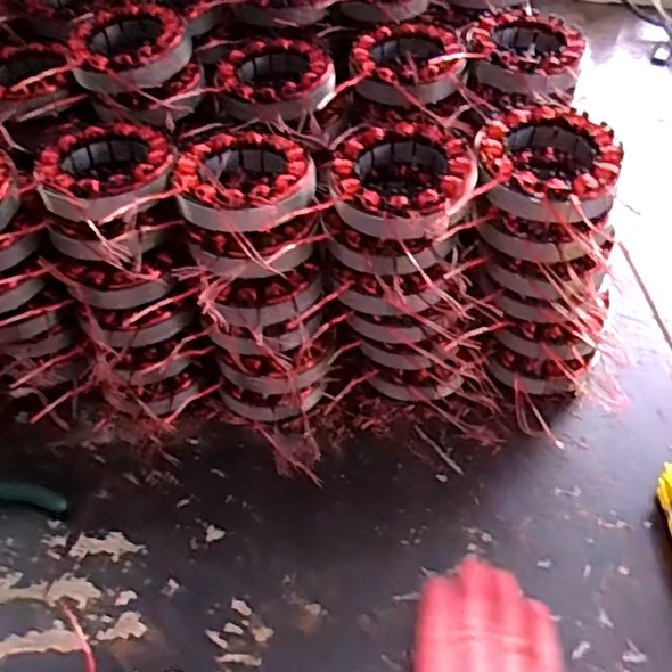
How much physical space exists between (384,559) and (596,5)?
0.845m

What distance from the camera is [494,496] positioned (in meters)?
0.470

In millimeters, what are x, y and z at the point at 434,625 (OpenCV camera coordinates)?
(55, 162, 400)

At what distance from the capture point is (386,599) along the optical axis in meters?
0.428

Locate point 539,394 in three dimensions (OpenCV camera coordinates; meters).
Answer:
(0.151, 0.042, 0.513)

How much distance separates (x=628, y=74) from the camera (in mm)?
859

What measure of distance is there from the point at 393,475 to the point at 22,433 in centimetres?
27.3

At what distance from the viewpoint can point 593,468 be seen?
0.481 metres

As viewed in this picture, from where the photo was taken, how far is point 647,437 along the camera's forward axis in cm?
49.4

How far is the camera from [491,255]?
1.467 ft

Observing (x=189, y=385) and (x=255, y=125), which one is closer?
(x=255, y=125)

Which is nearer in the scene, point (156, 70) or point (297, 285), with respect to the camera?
point (297, 285)

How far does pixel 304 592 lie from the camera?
0.431 m

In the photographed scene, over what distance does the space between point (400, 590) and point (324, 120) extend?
0.326 meters

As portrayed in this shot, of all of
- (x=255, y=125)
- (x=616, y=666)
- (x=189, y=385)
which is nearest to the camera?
(x=616, y=666)

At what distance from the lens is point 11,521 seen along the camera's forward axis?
0.468 metres

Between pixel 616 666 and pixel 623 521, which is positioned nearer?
pixel 616 666

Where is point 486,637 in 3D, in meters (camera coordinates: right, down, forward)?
(0.083, 0.165, 0.394)

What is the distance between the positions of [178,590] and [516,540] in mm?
216

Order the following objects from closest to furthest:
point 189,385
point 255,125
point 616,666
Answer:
point 616,666, point 255,125, point 189,385

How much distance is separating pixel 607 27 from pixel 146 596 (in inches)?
35.82

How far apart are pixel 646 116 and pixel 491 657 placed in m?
0.685

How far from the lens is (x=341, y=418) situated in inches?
20.24
